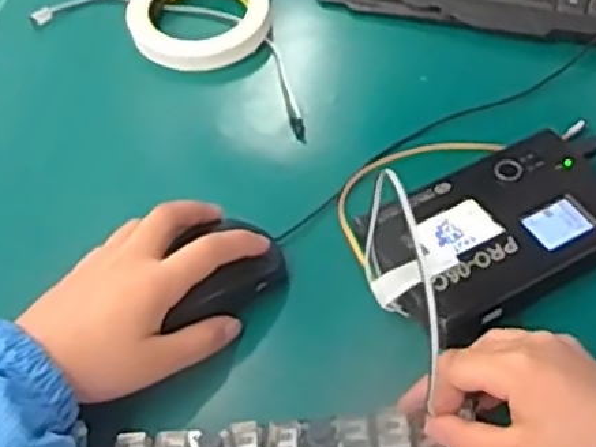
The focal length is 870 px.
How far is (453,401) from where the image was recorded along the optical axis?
0.419m

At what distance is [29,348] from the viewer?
1.439 ft

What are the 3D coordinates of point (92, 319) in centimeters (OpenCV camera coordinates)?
(-10.3, 4.9, 45.9)

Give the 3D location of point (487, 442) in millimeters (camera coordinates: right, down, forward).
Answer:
(91, 106, 408)

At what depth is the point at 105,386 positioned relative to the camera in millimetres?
454

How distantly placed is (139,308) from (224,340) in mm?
57

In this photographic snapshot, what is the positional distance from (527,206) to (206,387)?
220 millimetres

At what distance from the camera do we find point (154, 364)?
1.536 ft

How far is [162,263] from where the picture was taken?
1.581ft

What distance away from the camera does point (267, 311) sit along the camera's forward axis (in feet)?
1.711

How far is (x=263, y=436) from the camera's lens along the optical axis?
17.96 inches

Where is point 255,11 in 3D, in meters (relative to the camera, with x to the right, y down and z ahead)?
(-0.030, -0.160, 0.681)

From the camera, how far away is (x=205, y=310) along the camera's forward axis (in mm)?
498

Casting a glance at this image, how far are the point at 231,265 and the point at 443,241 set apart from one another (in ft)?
0.409

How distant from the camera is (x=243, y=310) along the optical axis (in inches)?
20.27
